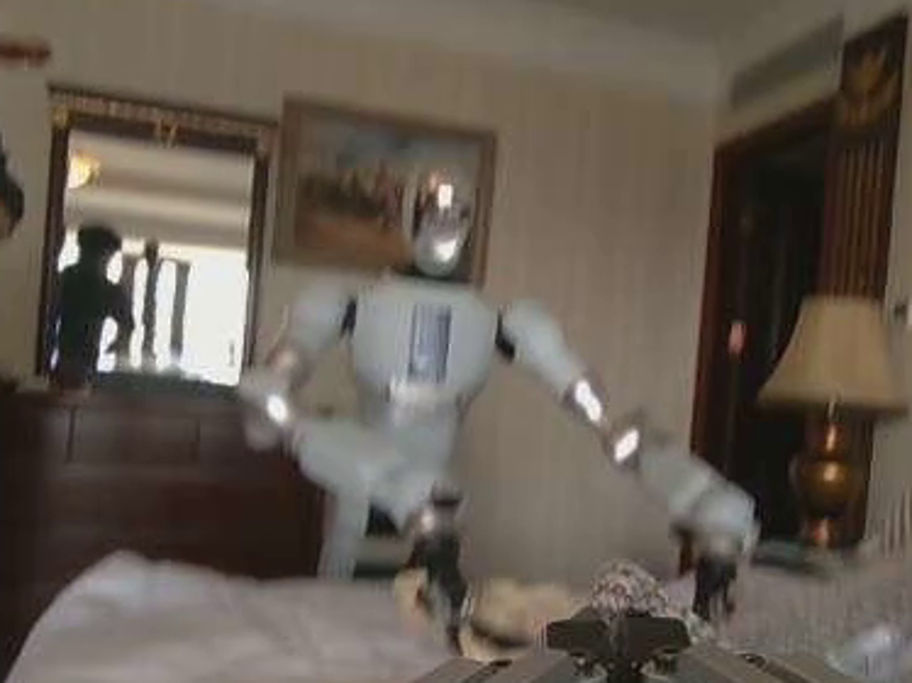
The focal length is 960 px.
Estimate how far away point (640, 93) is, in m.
4.000
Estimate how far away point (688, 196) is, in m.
4.093
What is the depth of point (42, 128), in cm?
320.5
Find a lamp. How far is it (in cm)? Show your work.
Pixel: (835, 367)
Edge pixels: (794, 484), (878, 303)
Size in the image = √((878 - 794)² + (484 - 303)²) = 200 px
True size ≈ 58.1 cm
Distance = focal length · true size / size in the image = 960 · 58.1 / 200 = 278.9 cm
